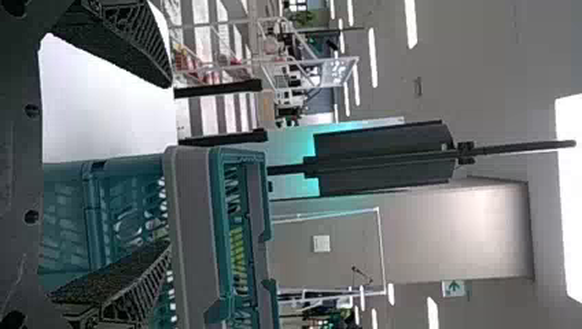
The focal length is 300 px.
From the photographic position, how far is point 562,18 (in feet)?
6.04

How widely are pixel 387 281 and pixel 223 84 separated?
187.4 centimetres

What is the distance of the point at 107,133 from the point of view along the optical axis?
0.50 metres

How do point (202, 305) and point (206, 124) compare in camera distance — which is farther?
point (206, 124)

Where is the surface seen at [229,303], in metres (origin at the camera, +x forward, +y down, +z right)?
(0.299, 0.142, -0.062)

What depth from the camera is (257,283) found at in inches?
23.56

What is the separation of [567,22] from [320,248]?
7.132 feet

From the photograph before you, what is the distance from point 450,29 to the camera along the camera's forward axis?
3180 millimetres

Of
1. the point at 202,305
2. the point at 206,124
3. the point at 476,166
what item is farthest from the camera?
the point at 206,124

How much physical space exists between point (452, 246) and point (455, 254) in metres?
0.07

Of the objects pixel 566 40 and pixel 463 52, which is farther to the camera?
pixel 463 52

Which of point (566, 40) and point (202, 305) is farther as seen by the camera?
point (566, 40)

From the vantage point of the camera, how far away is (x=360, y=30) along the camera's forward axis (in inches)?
274.30

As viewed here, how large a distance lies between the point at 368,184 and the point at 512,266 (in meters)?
1.52

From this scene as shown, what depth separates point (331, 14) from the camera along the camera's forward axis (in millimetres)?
7636

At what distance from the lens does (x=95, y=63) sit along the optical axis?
0.49 metres

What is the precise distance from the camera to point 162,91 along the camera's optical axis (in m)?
0.72

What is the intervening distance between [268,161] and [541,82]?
200.1 centimetres

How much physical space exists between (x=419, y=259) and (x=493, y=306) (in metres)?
1.12

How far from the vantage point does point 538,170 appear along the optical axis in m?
2.09

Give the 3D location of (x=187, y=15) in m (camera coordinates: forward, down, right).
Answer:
(3.014, -1.510, -1.059)

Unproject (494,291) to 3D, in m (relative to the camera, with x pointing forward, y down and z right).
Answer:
(2.656, 1.158, 1.839)

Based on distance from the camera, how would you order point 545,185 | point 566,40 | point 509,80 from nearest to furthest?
point 566,40
point 545,185
point 509,80
